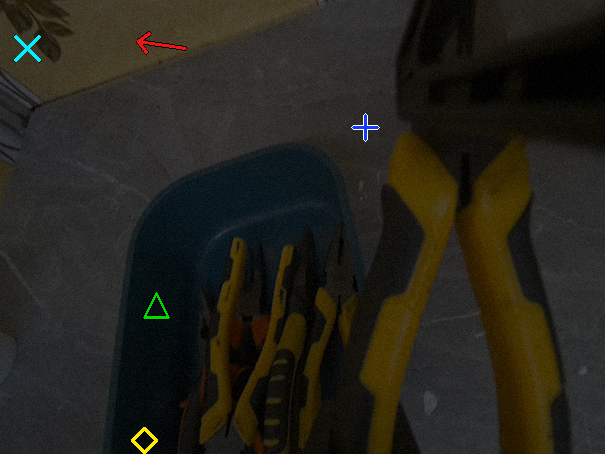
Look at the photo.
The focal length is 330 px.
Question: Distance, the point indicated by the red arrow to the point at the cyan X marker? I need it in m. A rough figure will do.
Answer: ~0.13 m.

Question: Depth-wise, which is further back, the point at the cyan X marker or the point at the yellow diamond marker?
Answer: The point at the cyan X marker.

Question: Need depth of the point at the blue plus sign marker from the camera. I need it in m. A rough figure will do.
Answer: ~0.31 m.

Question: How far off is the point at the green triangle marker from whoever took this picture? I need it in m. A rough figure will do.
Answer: ~0.26 m.

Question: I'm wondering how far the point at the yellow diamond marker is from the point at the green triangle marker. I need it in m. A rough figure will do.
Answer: ~0.08 m.

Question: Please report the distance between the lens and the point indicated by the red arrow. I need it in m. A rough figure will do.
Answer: ~0.48 m.

